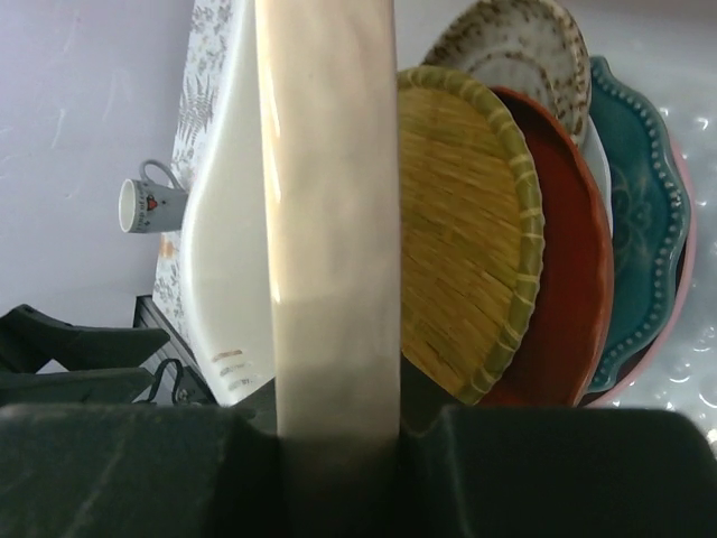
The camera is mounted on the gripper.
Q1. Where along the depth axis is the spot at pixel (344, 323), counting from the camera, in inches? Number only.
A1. 2.4

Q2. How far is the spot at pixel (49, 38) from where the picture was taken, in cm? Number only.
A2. 56.5

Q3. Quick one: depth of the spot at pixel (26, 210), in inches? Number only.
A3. 24.4

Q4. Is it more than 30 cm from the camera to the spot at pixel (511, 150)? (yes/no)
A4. no

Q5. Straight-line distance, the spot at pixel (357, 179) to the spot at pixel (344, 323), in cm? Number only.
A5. 2.0

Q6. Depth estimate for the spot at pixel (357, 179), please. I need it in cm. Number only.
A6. 6.1

